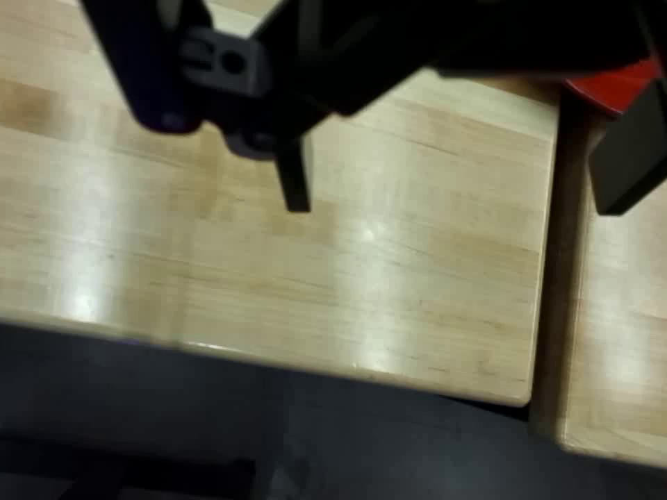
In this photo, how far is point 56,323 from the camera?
227mm

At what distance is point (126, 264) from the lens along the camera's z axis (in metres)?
0.236

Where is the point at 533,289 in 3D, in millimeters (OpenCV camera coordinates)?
(112, 22, 282)

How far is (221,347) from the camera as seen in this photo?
0.240 meters

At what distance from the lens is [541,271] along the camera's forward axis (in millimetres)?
287

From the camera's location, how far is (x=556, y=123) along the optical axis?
0.301m

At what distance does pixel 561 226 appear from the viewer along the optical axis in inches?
12.07

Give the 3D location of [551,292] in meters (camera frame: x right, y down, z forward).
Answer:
(0.130, 0.025, 0.303)

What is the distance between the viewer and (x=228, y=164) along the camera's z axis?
0.252m

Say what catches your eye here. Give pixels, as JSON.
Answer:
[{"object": "tabletop", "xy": [242, 267]}]

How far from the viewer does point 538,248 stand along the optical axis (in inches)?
11.29
